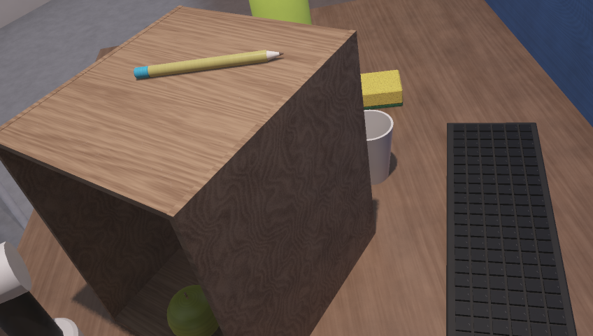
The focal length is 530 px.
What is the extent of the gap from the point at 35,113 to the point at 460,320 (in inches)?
18.93

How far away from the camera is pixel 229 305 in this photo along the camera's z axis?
44.4 centimetres

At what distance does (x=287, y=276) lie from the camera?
52.1 cm

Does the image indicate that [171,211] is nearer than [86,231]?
Yes

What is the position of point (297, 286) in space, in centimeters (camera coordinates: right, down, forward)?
(0.1, 12.3, 54.5)

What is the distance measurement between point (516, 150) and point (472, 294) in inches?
10.09

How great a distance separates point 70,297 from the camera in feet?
2.317

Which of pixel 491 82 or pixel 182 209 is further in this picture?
pixel 491 82

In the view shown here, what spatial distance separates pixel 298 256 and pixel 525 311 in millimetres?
256

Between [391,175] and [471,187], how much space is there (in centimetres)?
11.9

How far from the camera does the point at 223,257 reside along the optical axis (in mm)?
419

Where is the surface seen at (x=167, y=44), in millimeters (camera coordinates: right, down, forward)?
(-136, -130, 554)

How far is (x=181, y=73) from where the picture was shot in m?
0.503

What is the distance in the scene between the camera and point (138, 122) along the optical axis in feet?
1.479

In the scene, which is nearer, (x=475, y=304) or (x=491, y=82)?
(x=475, y=304)

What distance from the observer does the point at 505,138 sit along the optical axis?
780 mm

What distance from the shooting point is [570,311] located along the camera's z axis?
561 mm
